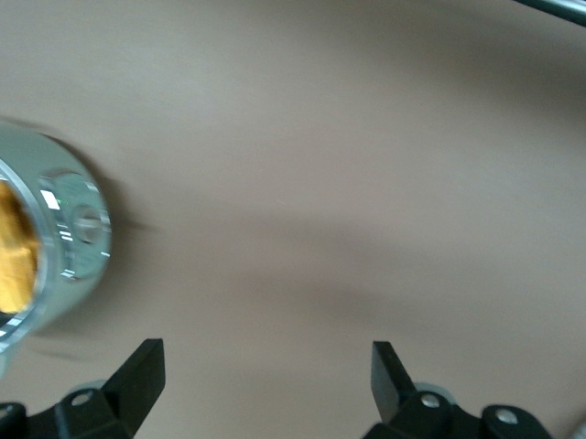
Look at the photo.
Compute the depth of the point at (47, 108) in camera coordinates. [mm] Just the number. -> 434
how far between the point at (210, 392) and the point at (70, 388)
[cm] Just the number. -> 19.9
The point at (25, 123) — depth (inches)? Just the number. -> 17.2
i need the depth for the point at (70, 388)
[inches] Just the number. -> 19.8
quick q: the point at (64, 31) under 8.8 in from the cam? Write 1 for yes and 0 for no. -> 0
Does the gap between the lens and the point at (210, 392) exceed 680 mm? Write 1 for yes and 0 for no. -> 0
